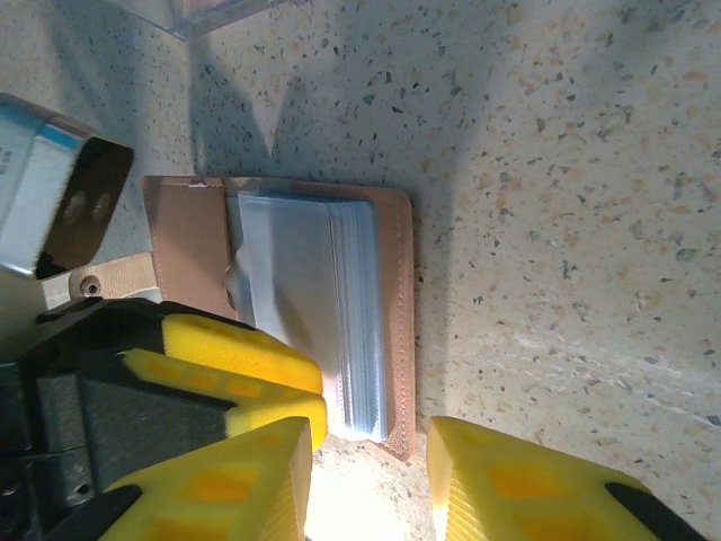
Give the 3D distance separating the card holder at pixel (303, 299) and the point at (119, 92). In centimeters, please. Roughly 19.8 centimetres in a straight line.
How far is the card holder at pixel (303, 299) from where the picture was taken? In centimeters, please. Depth: 17.1 centimetres.
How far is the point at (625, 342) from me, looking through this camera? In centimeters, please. Roughly 11.0 centimetres.
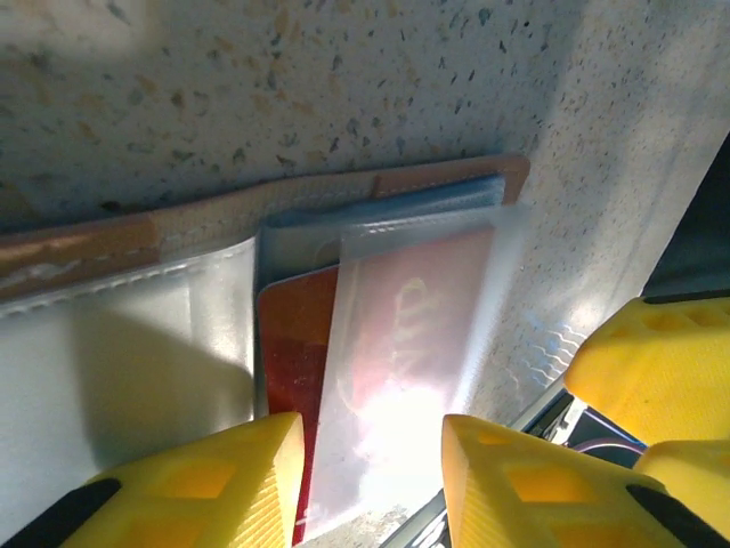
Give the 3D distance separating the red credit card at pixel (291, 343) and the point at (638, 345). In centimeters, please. Roughly 9.7 centimetres in a straight line.
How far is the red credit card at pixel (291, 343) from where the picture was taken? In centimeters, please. Depth: 8.1 centimetres.
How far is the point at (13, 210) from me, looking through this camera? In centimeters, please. Roughly 5.0 centimetres.
